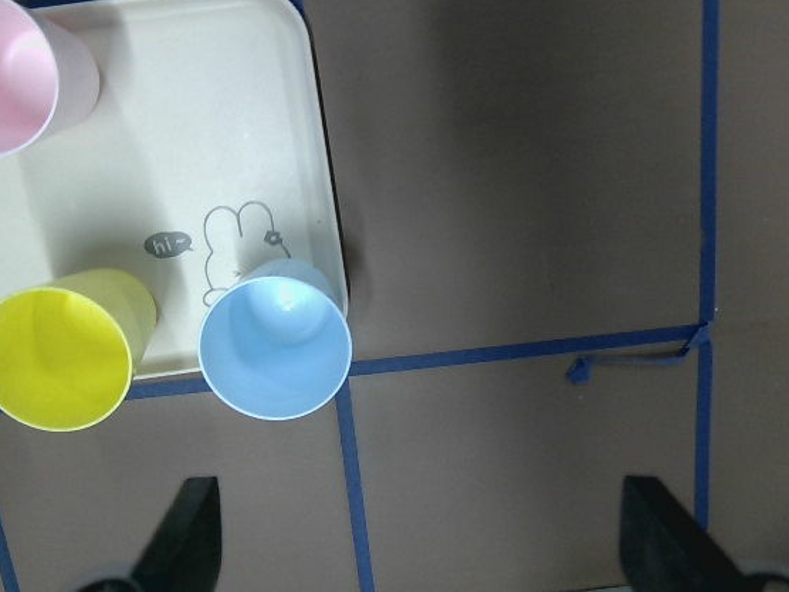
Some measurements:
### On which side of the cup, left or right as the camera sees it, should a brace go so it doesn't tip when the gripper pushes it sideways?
Left

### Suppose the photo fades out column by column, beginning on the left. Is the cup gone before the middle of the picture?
Yes

